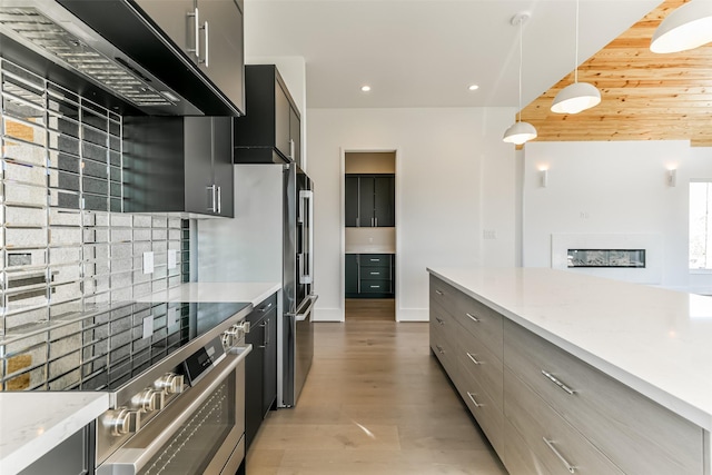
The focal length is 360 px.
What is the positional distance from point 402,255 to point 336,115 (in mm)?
2079

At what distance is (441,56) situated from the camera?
345 centimetres

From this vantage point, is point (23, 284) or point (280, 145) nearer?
point (23, 284)

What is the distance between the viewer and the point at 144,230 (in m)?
1.93

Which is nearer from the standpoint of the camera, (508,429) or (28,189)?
(28,189)

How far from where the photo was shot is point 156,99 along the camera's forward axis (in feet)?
4.87

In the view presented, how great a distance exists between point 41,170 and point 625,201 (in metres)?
7.25

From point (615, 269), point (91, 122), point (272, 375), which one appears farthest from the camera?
point (615, 269)

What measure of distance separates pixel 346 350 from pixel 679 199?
20.1 ft

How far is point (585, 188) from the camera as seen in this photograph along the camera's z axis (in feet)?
19.6

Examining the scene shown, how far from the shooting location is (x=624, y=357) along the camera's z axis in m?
0.93

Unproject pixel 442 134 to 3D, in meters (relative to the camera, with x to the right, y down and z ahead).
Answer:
(1.16, -1.39, 4.89)

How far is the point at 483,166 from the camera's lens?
487 centimetres

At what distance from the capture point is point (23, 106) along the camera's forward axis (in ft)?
4.15

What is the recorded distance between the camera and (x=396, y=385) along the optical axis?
2756 mm

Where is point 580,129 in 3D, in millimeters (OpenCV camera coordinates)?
(3650, -1757, 5934)

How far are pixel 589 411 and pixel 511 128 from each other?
8.36 feet

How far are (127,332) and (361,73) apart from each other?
3392 mm

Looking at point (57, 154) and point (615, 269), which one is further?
point (615, 269)

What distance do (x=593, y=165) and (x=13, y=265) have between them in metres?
7.06

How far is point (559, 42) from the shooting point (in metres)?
3.22

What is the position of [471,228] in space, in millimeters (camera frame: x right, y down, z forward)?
(1548, -120, 4898)

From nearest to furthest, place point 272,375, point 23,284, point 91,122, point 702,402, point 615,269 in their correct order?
1. point 702,402
2. point 23,284
3. point 91,122
4. point 272,375
5. point 615,269
